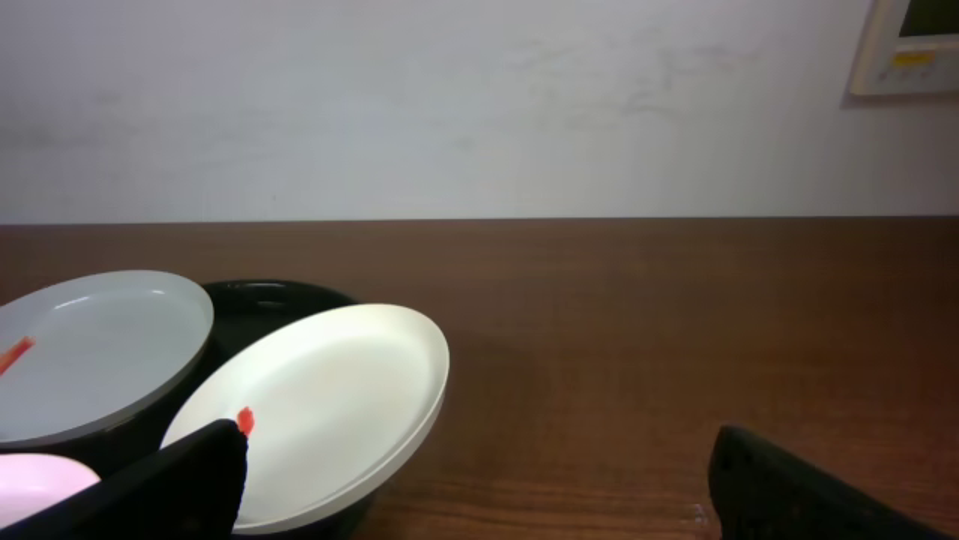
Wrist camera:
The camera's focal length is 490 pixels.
> gripper pushed 0.5 m where it points... still short of the round white shallow plate at (337,381)?
No.
> How far left or right should I steer the arm to line up with the round white shallow plate at (337,381)? Roughly is fine.
Lining my fingers up with the round white shallow plate at (337,381) takes a sideways move of 0.10 m to the left.
